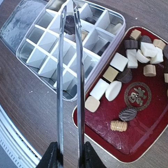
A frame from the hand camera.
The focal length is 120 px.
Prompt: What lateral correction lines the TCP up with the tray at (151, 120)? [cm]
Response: 15.7 cm right

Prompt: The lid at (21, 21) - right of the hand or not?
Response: no

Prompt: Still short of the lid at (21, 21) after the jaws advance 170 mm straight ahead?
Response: yes

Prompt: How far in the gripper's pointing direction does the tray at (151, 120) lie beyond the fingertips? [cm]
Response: 7.6 cm

